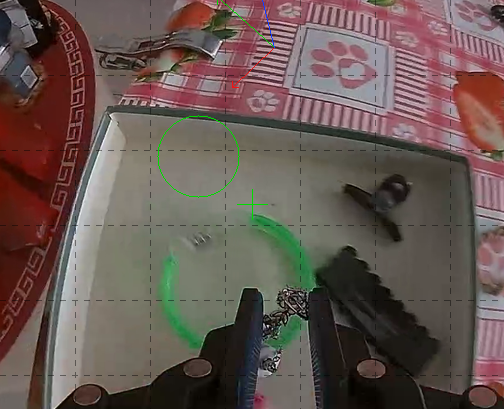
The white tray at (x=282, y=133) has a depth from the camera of 19.1cm.
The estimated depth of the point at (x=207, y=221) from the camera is 19.7cm.
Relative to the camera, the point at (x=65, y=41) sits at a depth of 49.8cm.
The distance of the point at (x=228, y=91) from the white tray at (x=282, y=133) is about 6.5cm.
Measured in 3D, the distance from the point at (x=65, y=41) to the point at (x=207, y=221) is 50.1cm.
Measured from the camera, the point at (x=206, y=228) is 19.4cm away.
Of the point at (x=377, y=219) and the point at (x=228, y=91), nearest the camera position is the point at (x=377, y=219).
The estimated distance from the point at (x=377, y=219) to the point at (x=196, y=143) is 11.1cm.
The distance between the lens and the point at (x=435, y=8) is 26.6cm.
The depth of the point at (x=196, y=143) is 20.3cm.
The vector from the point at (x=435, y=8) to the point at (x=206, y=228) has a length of 28.2cm.
